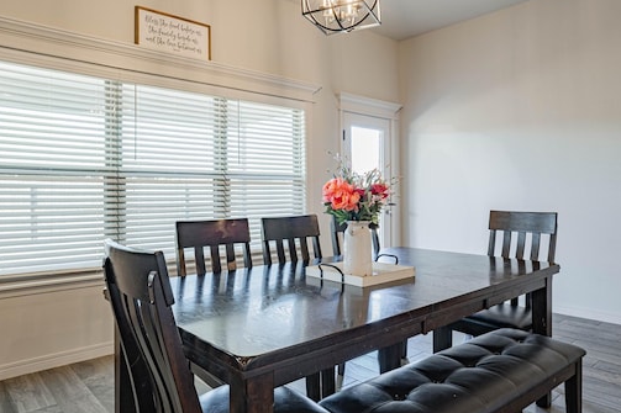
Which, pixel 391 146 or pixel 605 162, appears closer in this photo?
pixel 605 162

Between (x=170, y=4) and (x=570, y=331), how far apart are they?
414cm

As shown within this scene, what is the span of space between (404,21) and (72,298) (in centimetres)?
412

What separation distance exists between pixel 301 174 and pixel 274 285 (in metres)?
2.54

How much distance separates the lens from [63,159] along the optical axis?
296 centimetres

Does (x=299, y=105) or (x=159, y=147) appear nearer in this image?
(x=159, y=147)

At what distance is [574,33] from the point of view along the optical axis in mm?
3978

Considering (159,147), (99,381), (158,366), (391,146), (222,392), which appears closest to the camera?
(158,366)

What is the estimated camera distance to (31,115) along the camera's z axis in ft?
9.29

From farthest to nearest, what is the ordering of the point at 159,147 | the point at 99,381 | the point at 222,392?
the point at 159,147, the point at 99,381, the point at 222,392

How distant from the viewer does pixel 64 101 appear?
296 cm

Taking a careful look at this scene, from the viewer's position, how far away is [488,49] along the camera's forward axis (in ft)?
15.0

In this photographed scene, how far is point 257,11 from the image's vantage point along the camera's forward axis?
399 centimetres

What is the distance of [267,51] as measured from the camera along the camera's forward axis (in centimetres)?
406

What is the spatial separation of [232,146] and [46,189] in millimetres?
1487

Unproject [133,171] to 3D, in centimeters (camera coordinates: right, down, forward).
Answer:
(-131, -26, 328)

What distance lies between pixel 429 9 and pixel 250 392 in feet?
14.3

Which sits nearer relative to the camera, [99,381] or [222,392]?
[222,392]

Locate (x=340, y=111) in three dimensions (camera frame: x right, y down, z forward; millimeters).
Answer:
(317, -1020, 4706)

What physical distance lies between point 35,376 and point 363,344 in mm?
2456

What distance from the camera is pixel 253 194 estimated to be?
405cm

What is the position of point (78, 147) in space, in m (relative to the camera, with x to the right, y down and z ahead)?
(-1.59, -0.41, 3.02)

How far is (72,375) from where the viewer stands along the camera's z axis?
283cm
